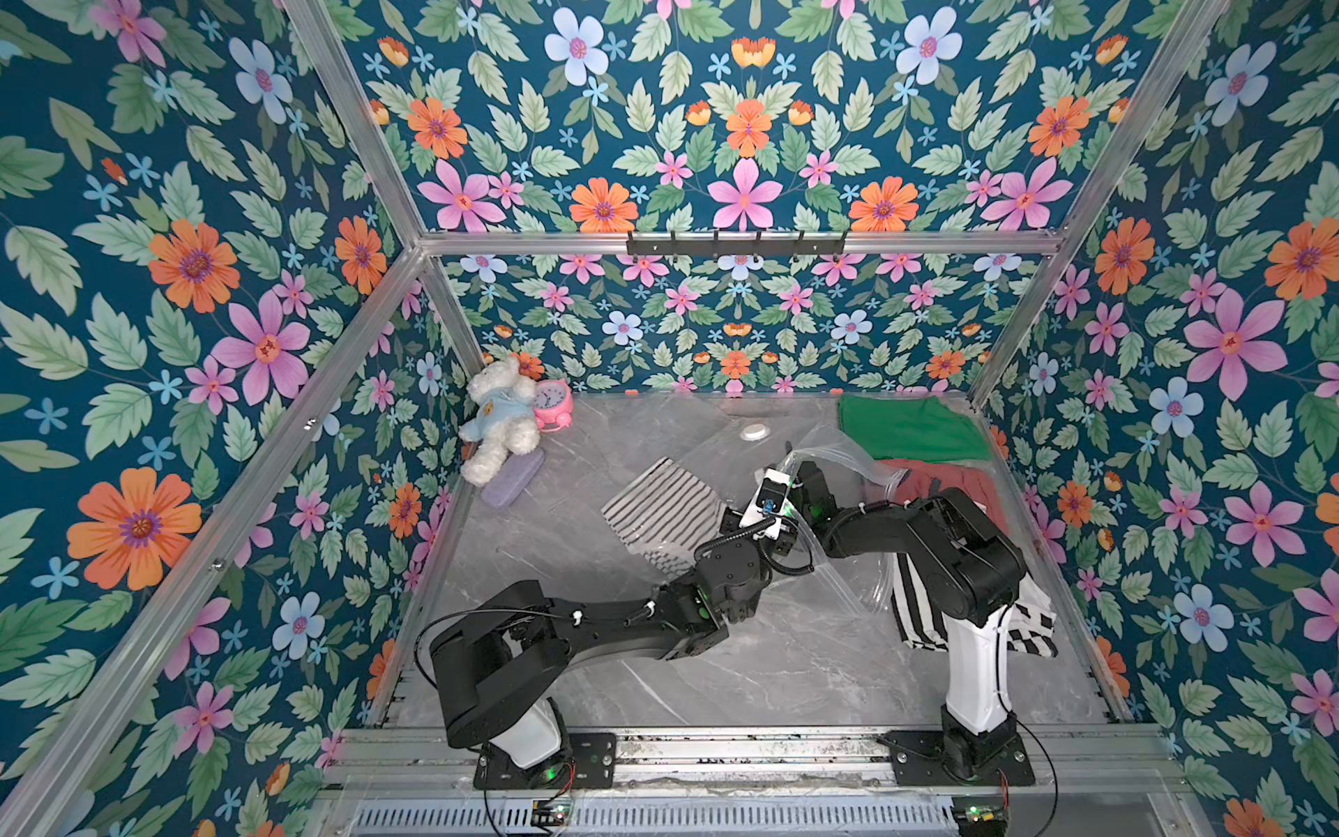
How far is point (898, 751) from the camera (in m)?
0.745
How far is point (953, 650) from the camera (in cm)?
61.3
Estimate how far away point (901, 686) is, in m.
0.822
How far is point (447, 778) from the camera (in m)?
0.741
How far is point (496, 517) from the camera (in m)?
1.015
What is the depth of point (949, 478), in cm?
105.3
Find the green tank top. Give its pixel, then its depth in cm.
(895, 428), 115.8 cm
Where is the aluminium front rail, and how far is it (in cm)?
(429, 759), 76.7 cm
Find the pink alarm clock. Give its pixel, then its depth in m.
(554, 400), 1.188 m
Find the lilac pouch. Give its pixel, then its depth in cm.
(516, 471), 104.5 cm
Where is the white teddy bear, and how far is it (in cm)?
(503, 420), 107.8 cm
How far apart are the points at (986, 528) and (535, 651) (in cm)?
49.0
